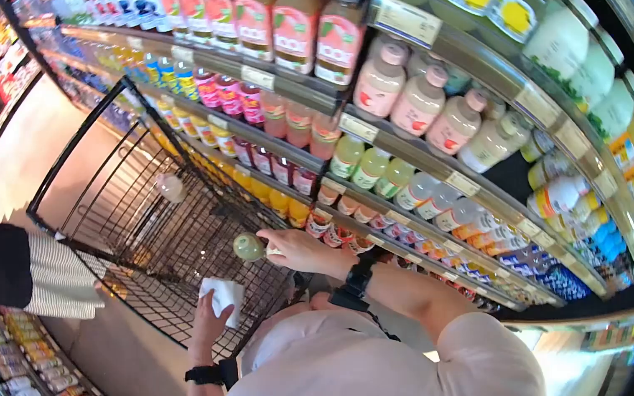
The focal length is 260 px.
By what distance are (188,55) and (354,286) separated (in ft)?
1.763

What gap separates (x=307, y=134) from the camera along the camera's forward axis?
1.896ft

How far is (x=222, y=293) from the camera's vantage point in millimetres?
617

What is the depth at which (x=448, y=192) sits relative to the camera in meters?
0.546

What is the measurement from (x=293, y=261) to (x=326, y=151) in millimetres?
281

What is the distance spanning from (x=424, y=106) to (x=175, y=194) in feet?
2.176

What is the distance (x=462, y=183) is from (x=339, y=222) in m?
0.593

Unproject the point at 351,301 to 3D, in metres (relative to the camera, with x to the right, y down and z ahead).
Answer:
(0.062, 0.177, 0.416)

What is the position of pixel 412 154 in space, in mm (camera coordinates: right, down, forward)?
(166, -73, 419)

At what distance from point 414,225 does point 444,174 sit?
27.9 cm

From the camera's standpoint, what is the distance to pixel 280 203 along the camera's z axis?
3.461 ft

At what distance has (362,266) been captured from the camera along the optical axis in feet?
1.328

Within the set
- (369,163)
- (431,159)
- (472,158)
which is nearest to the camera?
(472,158)

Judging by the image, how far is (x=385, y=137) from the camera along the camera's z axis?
16.43 inches

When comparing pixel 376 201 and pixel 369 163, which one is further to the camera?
pixel 376 201

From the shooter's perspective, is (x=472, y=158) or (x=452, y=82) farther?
(x=452, y=82)

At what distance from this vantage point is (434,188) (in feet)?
1.815

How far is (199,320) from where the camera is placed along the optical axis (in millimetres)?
425

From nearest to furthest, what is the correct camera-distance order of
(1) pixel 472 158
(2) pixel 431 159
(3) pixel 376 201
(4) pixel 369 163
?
(1) pixel 472 158 → (2) pixel 431 159 → (4) pixel 369 163 → (3) pixel 376 201

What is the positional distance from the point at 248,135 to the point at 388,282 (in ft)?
1.582

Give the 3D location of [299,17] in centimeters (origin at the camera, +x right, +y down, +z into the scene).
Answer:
(-1.7, -23.9, 27.8)

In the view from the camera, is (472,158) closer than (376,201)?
Yes

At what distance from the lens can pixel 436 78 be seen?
30.2cm
